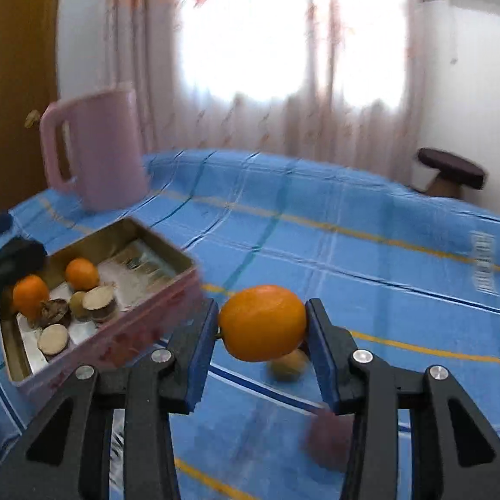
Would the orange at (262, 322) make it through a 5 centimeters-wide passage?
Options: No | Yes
Yes

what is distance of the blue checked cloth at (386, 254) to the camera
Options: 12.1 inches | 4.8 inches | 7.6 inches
12.1 inches

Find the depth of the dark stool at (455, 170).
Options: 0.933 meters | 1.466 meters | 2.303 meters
1.466 meters

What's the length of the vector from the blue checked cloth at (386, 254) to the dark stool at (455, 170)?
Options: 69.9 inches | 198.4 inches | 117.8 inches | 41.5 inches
69.9 inches

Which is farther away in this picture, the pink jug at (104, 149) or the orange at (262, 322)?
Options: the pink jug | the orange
the pink jug

